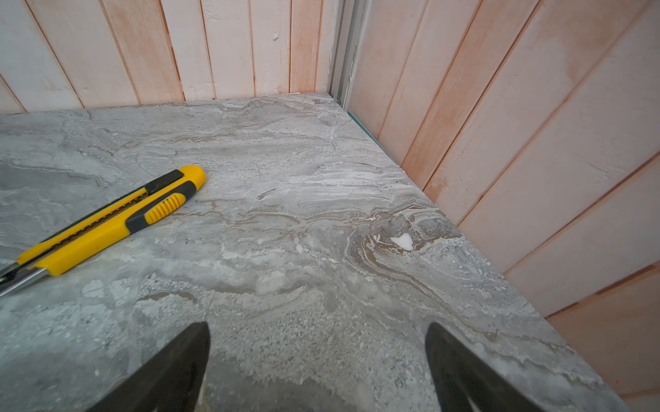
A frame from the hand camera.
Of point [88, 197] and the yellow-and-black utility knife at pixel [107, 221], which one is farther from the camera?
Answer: Point [88, 197]
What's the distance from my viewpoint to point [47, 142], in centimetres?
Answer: 26.4 cm
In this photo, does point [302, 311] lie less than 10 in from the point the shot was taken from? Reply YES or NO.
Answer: YES
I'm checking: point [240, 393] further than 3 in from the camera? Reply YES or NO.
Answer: YES
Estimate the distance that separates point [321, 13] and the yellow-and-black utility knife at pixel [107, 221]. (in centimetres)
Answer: 39.6 cm
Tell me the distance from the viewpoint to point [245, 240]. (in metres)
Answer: 0.210 m
